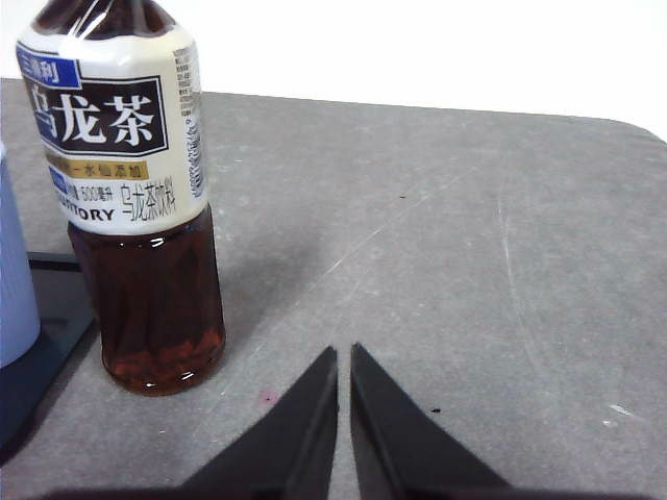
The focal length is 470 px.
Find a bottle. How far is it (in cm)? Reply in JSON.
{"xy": [109, 70], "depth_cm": 15.8}
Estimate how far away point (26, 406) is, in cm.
22.6
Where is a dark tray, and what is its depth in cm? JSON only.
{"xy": [64, 304], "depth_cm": 28.8}
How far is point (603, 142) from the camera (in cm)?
61.9
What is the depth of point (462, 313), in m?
0.32
